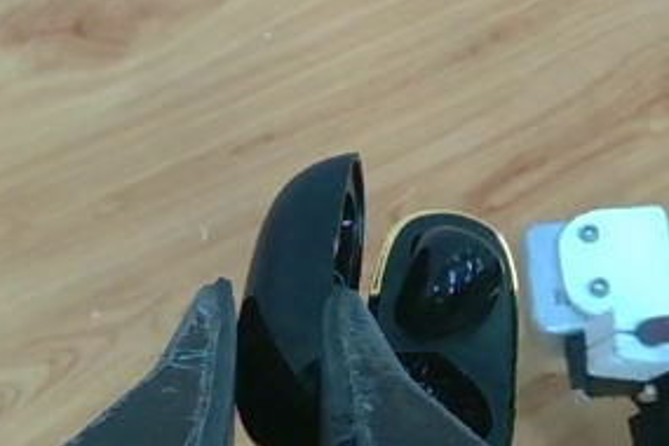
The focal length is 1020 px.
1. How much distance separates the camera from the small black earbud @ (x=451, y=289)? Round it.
6 in.
